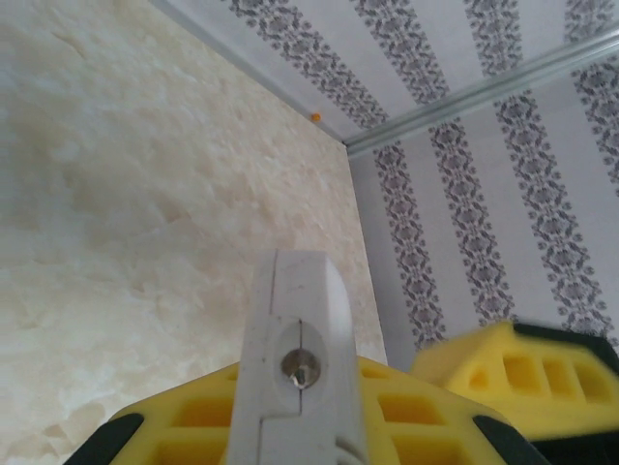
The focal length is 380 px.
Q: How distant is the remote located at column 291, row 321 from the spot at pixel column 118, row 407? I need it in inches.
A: approximately 11.4 inches
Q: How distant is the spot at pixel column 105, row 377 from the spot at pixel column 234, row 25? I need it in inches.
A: approximately 18.8 inches
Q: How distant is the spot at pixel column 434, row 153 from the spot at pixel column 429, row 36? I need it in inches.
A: approximately 10.4 inches
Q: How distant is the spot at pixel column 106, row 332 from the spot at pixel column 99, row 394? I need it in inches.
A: approximately 1.7 inches
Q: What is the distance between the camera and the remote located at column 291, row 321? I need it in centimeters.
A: approximately 5.4 centimeters
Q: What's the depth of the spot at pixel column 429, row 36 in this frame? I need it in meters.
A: approximately 0.620 meters
